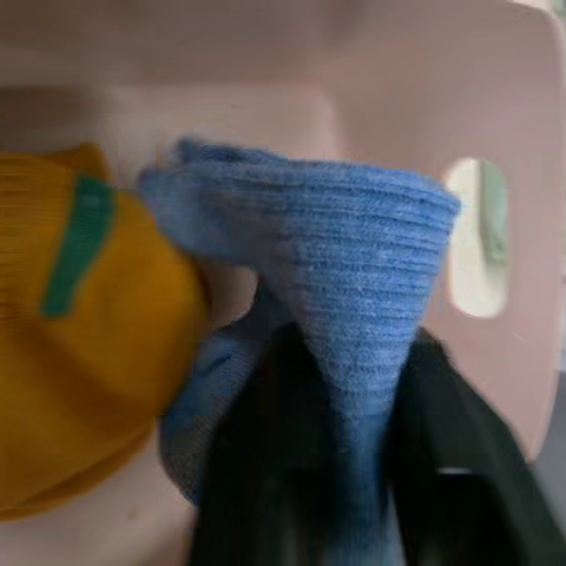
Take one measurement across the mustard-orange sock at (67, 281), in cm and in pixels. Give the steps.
Actual span: about 10.0 cm
Edges: (67, 151), (67, 499)
Span in pixels = 499 - 151 = 348 px
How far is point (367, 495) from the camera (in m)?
0.065
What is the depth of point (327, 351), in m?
0.063
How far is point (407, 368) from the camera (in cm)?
6.7
